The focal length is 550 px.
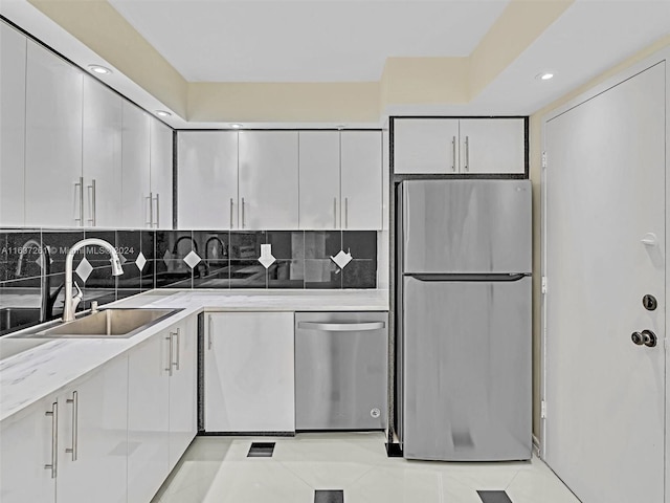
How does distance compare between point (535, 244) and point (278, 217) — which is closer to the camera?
point (535, 244)

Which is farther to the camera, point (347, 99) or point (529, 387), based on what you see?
point (347, 99)

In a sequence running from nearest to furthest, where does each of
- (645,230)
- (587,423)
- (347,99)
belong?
(645,230) < (587,423) < (347,99)

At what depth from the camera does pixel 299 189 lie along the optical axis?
4.06 meters

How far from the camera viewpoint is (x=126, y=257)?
3.85 meters

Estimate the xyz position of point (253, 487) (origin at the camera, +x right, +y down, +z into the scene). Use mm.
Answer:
(-441, 1282, 3010)

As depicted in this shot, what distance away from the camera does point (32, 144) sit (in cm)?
220

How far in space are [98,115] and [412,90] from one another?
176 centimetres

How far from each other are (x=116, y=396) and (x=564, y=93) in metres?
2.68

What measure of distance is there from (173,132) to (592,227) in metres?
2.89

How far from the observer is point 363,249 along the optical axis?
172 inches

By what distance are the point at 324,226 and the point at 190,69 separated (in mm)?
1400

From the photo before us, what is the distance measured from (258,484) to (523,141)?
2.63 metres

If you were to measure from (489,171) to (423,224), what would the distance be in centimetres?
67

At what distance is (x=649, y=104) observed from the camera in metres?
2.23

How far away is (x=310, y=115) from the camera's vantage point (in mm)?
3887

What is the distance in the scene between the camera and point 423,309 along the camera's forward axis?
3.30 m

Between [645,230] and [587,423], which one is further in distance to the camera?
[587,423]

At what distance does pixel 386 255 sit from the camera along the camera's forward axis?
147 inches

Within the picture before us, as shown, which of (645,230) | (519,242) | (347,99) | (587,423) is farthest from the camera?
(347,99)

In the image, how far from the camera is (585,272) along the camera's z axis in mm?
2775

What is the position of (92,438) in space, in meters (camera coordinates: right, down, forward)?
(-0.88, 0.68, 2.02)

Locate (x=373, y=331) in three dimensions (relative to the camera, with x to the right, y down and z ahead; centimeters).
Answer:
(25, 53, 369)
